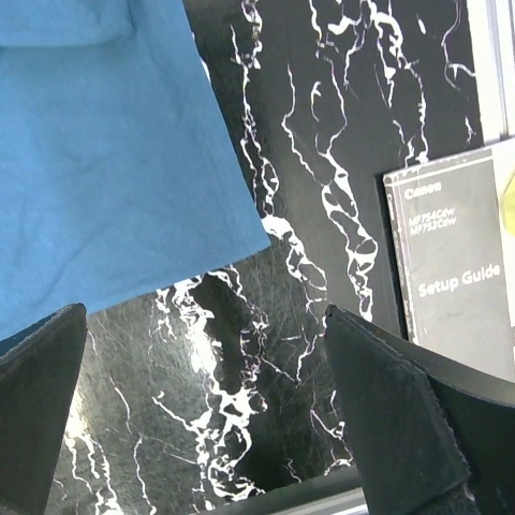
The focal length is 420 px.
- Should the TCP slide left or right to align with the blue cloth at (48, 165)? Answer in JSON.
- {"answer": "left"}
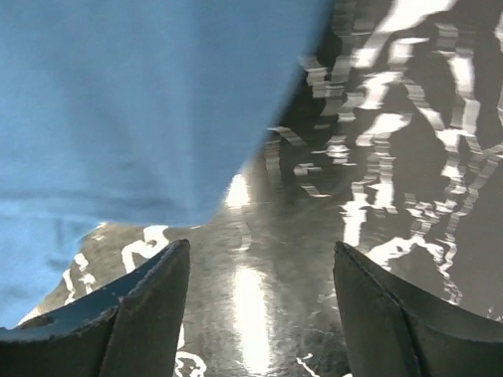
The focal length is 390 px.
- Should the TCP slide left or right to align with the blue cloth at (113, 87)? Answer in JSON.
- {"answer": "left"}
